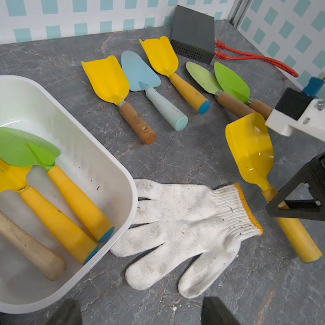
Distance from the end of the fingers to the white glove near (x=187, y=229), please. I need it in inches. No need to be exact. 8 inches
